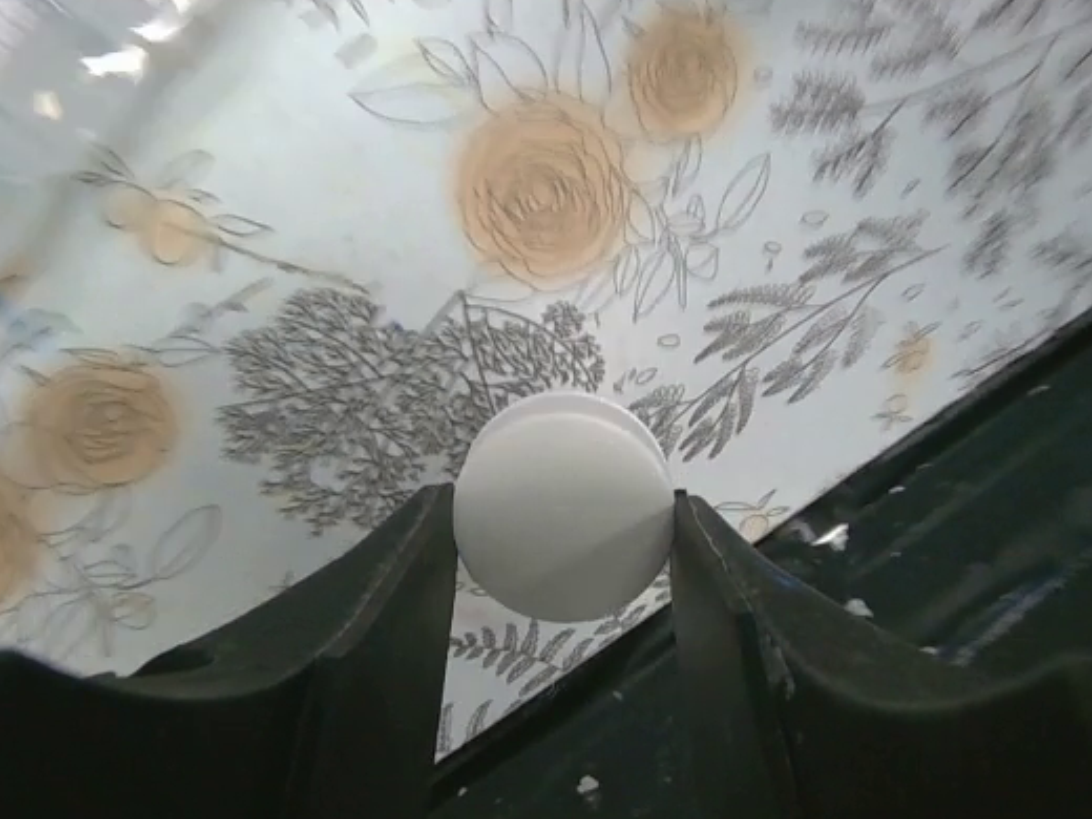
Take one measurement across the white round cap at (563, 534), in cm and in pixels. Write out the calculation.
True span: about 4.2 cm
Edges: (563, 391), (563, 620)
Span in pixels = 620 - 391 = 229 px
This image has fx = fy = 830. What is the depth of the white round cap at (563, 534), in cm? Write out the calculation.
Distance from the camera = focal length * true span / span in pixels = 830 * 4.2 / 229 = 15.2 cm
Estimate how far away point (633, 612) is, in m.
0.216
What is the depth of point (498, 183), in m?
0.180
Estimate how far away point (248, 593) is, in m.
0.185
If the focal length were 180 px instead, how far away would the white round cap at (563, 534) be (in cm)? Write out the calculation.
Distance from the camera = focal length * true span / span in pixels = 180 * 4.2 / 229 = 3.3 cm
